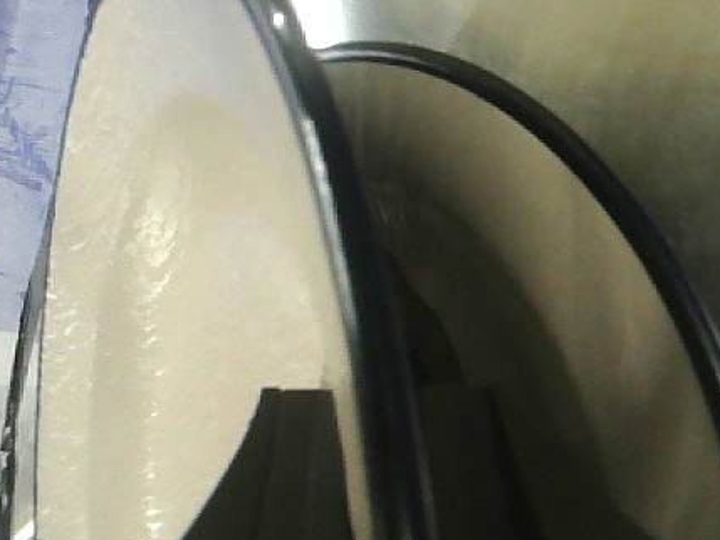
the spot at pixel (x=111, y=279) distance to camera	24.4cm
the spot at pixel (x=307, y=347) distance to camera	17.8cm
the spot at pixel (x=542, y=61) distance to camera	20.9cm
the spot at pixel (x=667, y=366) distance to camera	14.0cm
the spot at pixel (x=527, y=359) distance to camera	17.3cm
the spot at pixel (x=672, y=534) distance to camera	14.1cm
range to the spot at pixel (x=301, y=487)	9.1cm
